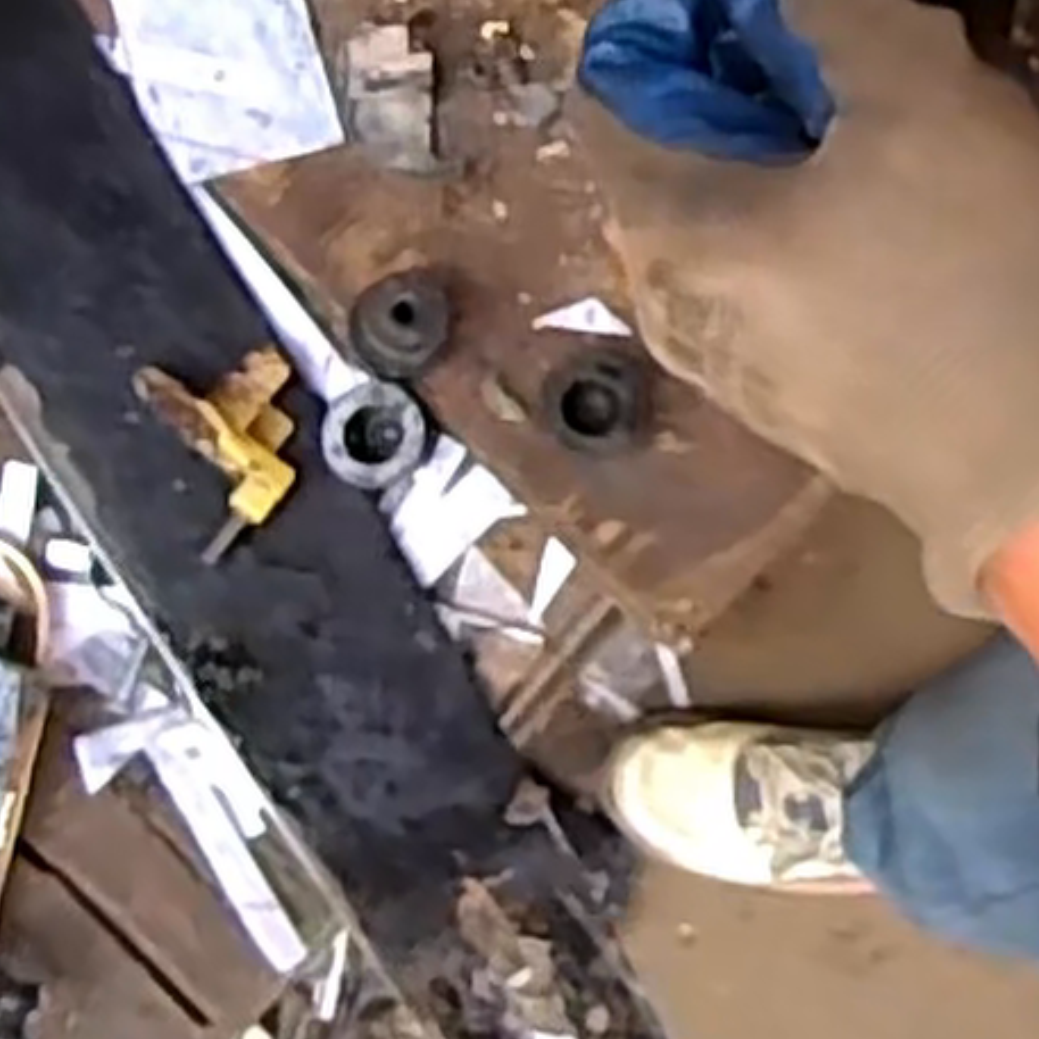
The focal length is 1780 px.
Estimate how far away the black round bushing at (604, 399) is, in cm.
44.0
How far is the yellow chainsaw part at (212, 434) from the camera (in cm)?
43.6
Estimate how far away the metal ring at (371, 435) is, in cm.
44.3
